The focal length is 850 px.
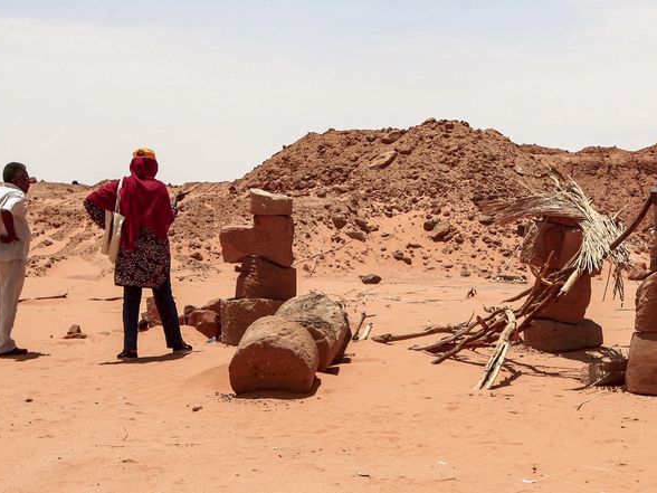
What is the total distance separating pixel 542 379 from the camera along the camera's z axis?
7864mm

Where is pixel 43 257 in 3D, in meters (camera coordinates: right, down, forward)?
(-6.73, 0.26, 20.28)

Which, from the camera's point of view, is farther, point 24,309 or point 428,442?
point 24,309

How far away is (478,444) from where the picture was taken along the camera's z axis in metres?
5.63

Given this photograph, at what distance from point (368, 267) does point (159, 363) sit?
11.2 metres

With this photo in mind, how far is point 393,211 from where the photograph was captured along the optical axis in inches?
857

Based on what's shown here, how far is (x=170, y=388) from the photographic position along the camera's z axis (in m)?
7.22

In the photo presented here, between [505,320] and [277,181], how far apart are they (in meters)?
15.9

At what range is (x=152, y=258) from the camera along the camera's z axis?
8.53 meters

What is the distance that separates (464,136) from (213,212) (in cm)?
786

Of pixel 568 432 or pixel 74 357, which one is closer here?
pixel 568 432

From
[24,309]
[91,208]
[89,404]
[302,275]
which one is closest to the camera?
[89,404]

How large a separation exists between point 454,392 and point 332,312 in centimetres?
162

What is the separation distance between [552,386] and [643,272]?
33.6ft

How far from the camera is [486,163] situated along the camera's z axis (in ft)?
77.4

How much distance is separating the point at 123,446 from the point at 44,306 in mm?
8322

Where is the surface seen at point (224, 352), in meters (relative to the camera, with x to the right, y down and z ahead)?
(-1.06, 1.08, 8.66)

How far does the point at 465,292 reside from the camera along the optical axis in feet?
51.3

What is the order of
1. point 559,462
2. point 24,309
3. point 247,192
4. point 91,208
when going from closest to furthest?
1. point 559,462
2. point 91,208
3. point 24,309
4. point 247,192

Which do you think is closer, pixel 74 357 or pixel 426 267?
pixel 74 357

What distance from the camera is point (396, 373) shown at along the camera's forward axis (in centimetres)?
781

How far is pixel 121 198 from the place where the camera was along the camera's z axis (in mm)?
8508

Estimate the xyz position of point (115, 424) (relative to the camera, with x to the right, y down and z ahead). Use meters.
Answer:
(-1.51, 1.26, 6.09)
